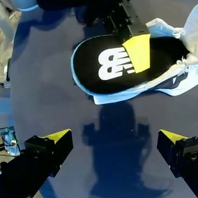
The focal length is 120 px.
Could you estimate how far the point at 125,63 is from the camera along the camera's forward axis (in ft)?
0.374

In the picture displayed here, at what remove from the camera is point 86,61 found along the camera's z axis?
10.9 cm

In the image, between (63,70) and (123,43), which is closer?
(123,43)

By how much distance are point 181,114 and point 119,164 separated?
168 mm

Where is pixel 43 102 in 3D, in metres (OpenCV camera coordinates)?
(-0.129, 0.011, 0.254)

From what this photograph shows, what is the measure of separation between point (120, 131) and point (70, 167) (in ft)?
0.482

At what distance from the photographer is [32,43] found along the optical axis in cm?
26.7

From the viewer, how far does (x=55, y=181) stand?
0.247m

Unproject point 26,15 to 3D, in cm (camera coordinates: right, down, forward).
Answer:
(-26.7, -27.3, 28.3)

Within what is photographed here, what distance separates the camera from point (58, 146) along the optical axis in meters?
0.084

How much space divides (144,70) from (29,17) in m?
0.401

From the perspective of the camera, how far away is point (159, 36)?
0.127m

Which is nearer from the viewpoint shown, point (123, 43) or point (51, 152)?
point (51, 152)

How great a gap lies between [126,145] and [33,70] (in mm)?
272

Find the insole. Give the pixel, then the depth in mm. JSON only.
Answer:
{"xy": [106, 62], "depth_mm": 110}

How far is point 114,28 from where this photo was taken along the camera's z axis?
116 millimetres

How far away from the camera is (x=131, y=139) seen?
0.222m

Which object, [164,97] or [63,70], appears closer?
[164,97]
